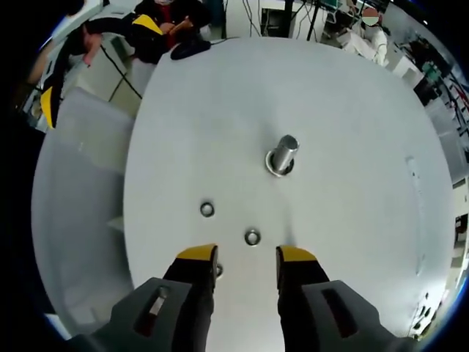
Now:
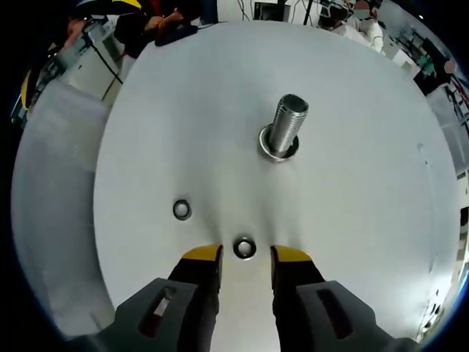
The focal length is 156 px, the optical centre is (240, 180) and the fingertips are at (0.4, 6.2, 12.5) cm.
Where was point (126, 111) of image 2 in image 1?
[150, 125]
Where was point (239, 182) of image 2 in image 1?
[250, 191]
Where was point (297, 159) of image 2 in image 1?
[293, 174]
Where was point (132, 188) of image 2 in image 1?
[162, 192]
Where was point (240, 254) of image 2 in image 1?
[249, 241]
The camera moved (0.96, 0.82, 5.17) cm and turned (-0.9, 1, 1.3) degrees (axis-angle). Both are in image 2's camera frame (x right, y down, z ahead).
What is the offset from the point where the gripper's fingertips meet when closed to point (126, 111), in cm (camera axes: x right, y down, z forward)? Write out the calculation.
In image 1: (150, 125)
Lens distortion: too large to triangulate
Depth ≈ 17.1 cm
Right of the camera ≈ -17.1 cm
Down from the camera ≈ -10.4 cm
Offset = (right, down, depth) - fingertips = (-17.1, -10.4, 17.1) - (0.4, 6.2, 12.5) = (-17.5, -16.6, 4.6) cm
Would the fingertips close on that exact spot? no
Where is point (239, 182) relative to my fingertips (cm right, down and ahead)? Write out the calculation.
In image 1: (250, 191)
Lens distortion: small
Corrected for the turn = (250, 191) rotated by (0.9, -1, -1.3) degrees = (247, 188)
Parallax in x = 247 - 239 = 8 px, too small to triangulate
Depth ≈ 13.7 cm
Right of the camera = (x - centre x) · depth / focal length = (239 - 240) · 13.7 / 156 = -0.1 cm
Down from the camera = (y - centre y) · depth / focal length = (182 - 180) · 13.7 / 156 = 0.2 cm
Offset = (right, down, depth) - fingertips = (-0.1, 0.2, 13.7) - (0.4, 6.2, 12.5) = (-0.5, -6.0, 1.2) cm
Would the fingertips close on that exact spot? no
